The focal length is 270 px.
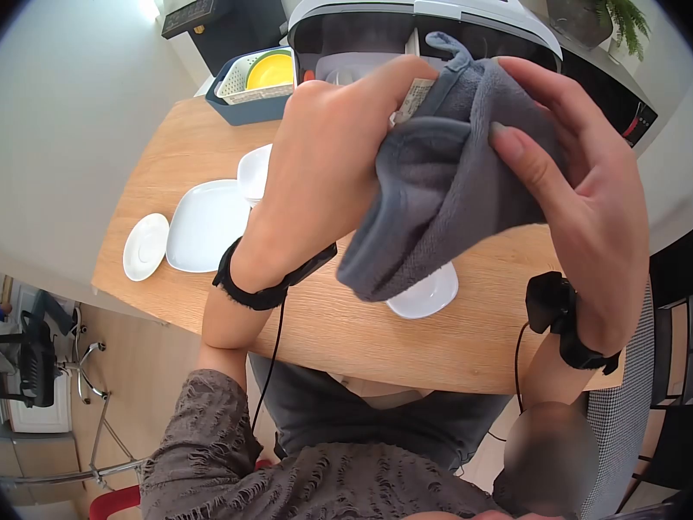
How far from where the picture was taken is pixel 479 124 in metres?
0.096

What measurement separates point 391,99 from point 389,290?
85 millimetres

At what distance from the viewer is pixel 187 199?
1.397 feet

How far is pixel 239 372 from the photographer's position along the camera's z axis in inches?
11.15

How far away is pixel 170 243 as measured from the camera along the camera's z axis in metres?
0.405

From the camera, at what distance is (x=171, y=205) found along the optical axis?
0.468m

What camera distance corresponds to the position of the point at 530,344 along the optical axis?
300mm

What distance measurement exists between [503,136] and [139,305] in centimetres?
59.1

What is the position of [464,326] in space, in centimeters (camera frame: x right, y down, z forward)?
(16.4, 9.1, 33.6)

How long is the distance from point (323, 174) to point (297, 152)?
1.7 cm

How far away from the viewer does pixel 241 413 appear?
0.767 ft

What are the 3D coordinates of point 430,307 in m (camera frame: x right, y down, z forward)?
(0.105, 0.058, 0.317)

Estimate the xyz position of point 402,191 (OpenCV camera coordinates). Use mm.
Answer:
(22, -26, 100)

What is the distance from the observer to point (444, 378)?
1.030 feet

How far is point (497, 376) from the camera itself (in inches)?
12.01
